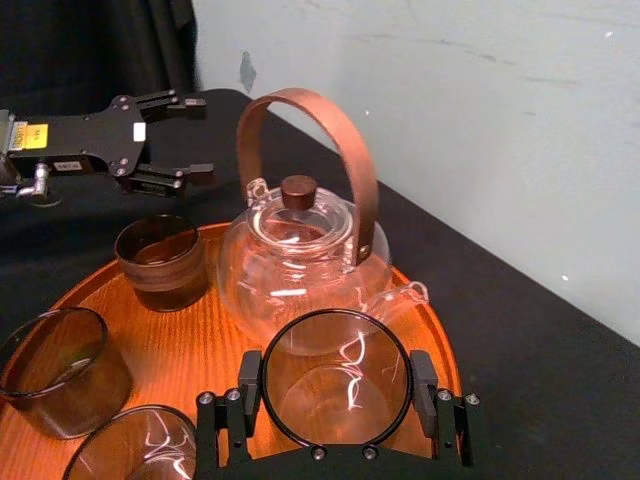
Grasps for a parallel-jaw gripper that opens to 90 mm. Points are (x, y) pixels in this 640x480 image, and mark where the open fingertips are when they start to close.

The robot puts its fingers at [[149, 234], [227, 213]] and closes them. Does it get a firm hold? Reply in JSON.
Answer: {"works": false, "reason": "slips"}

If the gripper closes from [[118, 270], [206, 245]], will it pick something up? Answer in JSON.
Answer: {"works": true}

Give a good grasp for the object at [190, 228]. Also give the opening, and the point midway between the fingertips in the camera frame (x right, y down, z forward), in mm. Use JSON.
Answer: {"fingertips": [[112, 280], [215, 249]], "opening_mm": 90, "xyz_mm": [-139, 17, 350]}

